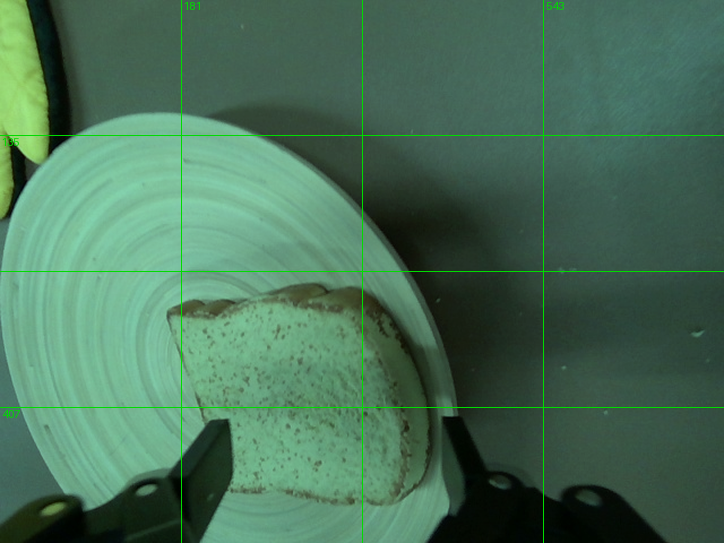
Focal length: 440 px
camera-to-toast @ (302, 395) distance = 21 cm
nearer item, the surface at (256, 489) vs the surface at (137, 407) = The surface at (256, 489)
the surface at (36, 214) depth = 25 cm
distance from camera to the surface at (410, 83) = 20 cm
